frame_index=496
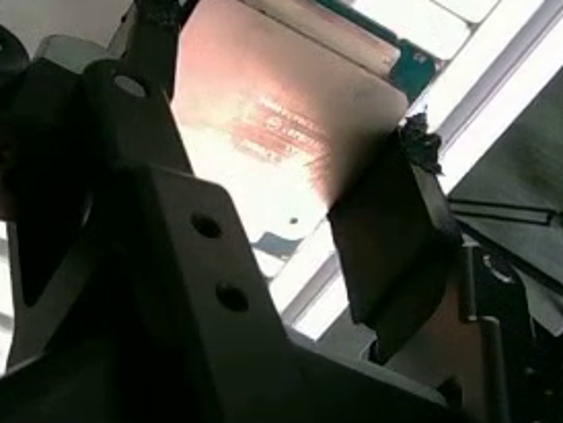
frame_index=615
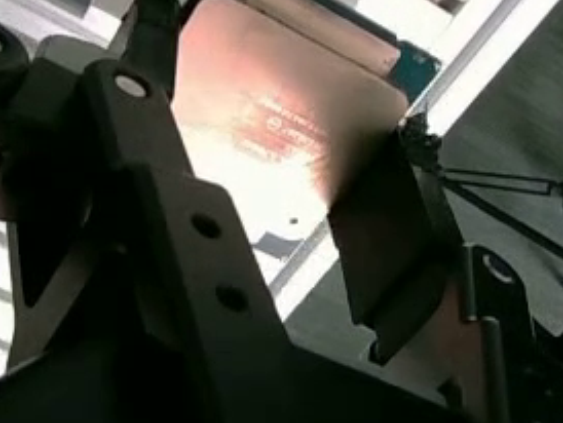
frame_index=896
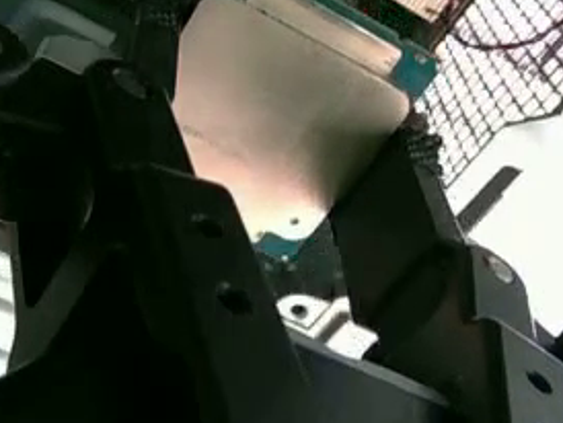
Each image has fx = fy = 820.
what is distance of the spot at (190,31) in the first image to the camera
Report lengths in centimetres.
about 13.3cm
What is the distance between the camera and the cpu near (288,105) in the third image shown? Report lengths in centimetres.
about 14.5cm
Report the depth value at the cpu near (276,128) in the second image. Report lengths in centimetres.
about 14.7cm
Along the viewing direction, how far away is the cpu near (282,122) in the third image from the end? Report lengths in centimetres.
about 15.2cm
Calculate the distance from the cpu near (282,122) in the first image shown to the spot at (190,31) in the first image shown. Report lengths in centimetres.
about 2.8cm
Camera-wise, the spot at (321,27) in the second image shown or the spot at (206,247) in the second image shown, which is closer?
the spot at (206,247) in the second image shown
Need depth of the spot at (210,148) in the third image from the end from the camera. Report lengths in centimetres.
about 15.2cm
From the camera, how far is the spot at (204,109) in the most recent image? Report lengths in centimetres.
about 14.2cm
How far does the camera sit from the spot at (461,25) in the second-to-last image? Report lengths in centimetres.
about 38.9cm
